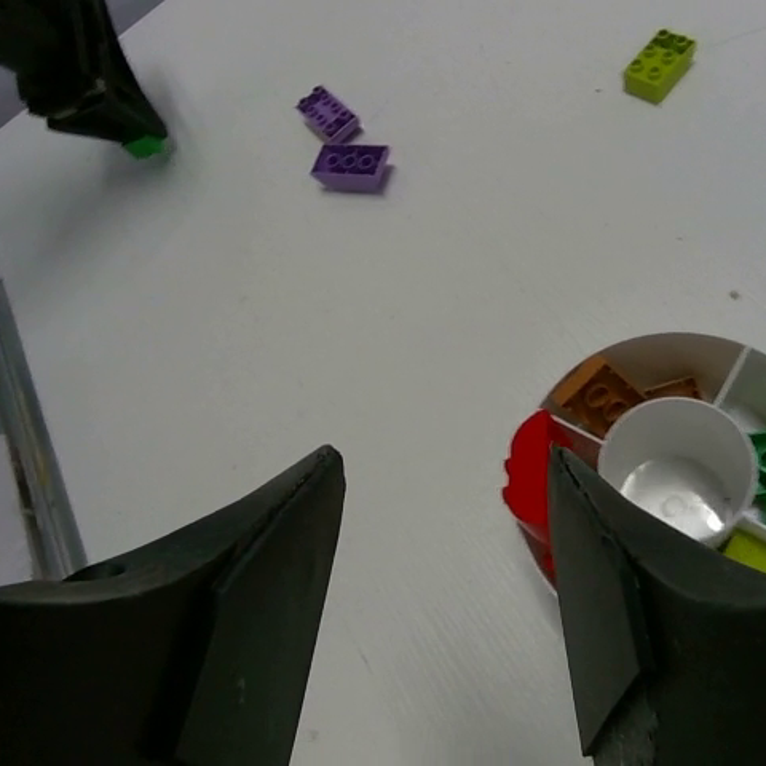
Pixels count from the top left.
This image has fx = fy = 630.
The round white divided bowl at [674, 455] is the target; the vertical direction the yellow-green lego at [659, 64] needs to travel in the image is down.
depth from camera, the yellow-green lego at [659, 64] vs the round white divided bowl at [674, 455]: farther
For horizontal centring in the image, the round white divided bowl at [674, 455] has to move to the left.
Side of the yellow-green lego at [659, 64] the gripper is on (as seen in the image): left
